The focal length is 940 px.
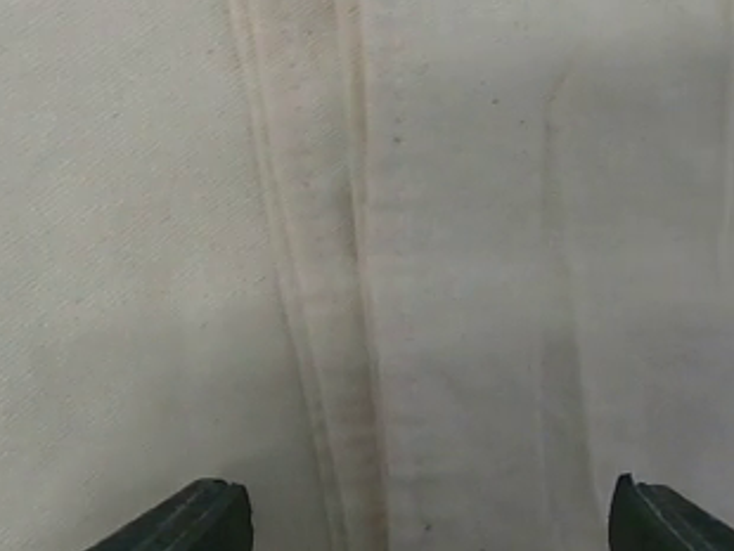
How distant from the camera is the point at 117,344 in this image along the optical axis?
0.510 ft

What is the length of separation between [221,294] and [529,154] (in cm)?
5.5

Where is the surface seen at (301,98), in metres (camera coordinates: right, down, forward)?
(-0.010, -0.028, 0.153)

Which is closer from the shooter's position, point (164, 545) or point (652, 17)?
point (164, 545)

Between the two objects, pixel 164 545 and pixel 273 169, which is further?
pixel 273 169

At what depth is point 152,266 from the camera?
15.5cm

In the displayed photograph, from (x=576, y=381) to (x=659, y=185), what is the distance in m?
0.036

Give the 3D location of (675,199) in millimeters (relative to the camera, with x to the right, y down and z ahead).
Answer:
(52, -13, 156)

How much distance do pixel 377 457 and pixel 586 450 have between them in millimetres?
37

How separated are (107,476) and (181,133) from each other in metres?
0.058

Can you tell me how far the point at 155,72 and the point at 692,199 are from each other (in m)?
0.090

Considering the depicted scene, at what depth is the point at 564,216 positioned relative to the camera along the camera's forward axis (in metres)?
0.156

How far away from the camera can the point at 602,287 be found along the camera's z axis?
15.7 cm

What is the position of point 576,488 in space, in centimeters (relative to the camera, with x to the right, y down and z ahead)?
(3.7, 3.8, 16.0)

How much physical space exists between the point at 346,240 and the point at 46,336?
51 millimetres

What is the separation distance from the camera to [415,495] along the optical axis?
15.9 cm

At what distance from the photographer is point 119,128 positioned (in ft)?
0.500

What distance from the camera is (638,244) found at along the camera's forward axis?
15.7 centimetres

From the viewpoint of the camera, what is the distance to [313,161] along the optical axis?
0.505ft

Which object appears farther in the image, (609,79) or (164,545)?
(609,79)

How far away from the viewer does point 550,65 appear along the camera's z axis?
154 mm
